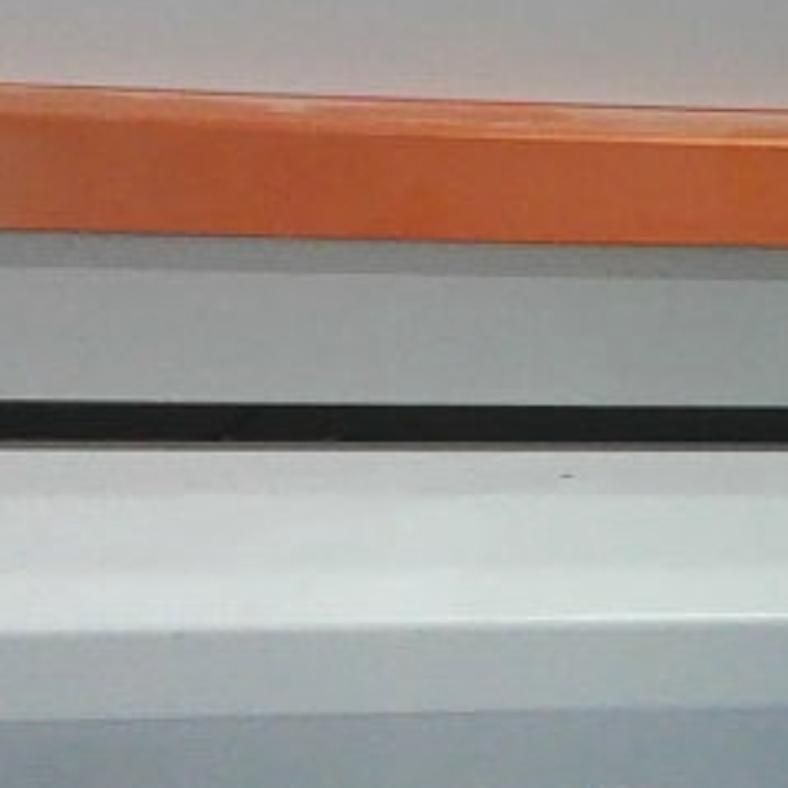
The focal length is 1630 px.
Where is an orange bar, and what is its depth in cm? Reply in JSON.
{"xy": [608, 159], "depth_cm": 30.1}
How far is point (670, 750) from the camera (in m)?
0.323
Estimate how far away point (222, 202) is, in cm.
29.9
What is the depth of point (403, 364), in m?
0.337
